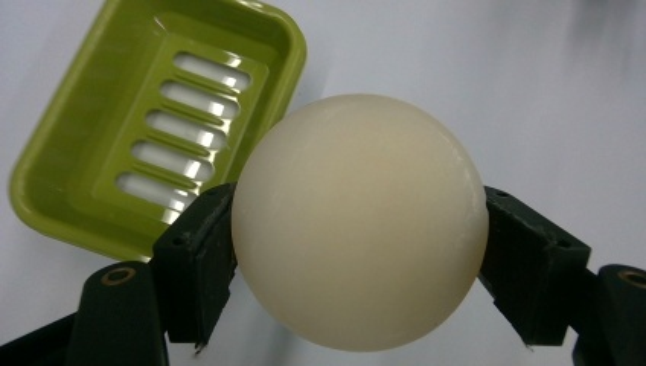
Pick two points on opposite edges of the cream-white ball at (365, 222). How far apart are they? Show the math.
True size ≈ 6.2 cm
Edges: (232, 222), (486, 222)
Apparent size = 486 - 232 = 254 px
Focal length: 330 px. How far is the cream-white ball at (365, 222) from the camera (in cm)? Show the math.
Depth = focal length × true size / apparent size = 330 × 6.2 / 254 = 8.1 cm
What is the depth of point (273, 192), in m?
0.077
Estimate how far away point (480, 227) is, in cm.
7.9
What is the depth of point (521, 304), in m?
0.073
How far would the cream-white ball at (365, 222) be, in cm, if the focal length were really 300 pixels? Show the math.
Depth = focal length × true size / apparent size = 300 × 6.2 / 254 = 7.3 cm
